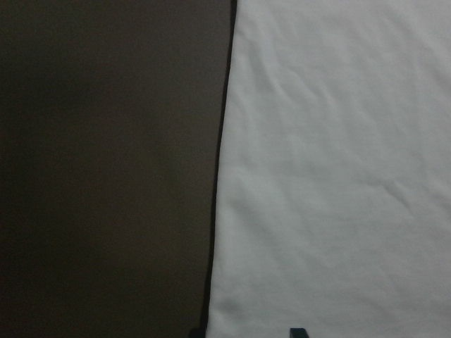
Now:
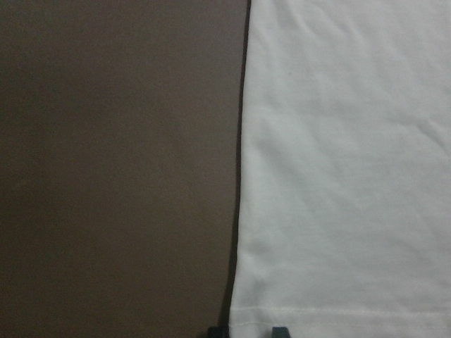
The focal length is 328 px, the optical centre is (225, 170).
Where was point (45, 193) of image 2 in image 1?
[23, 250]
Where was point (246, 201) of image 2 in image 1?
[219, 259]
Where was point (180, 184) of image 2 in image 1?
[156, 241]
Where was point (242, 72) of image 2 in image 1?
[220, 133]
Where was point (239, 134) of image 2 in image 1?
[215, 193]
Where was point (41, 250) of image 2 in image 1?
[16, 307]
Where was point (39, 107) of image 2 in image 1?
[22, 164]
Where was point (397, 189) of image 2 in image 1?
[363, 248]
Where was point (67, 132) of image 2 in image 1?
[48, 189]
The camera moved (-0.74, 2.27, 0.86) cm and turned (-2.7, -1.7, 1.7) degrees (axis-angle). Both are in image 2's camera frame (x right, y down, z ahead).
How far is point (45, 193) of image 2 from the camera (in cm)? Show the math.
Match in image 1: (23, 250)
Lens distortion: small
With the camera's turn undone = (23, 250) rotated by (2.7, 1.7, -1.7) degrees = (40, 238)
Disparity in y = 238 − 193 = 45 px
Pixels from centre = 238 − 170 = 68 px
Depth = (focal length × move down − pixels from centre × move ahead) ÷ disparity = (328 × 2.27 − 68 × 0.86) ÷ 45 = (744.56 − 58.48) ÷ 45 = 686.08 ÷ 45 = 15.2 cm
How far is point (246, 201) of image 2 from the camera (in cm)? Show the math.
Match in image 1: (219, 259)
Lens distortion: small
With the camera's turn undone = (219, 259) rotated by (2.7, 1.7, -1.7) degrees = (231, 243)
Disparity in y = 243 − 201 = 42 px
Pixels from centre = 243 − 170 = 73 px
Depth = (focal length × move down − pixels from centre × move ahead) ÷ disparity = (328 × 2.27 − 73 × 0.86) ÷ 42 = (744.56 − 62.78) ÷ 42 = 681.78 ÷ 42 = 16.2 cm
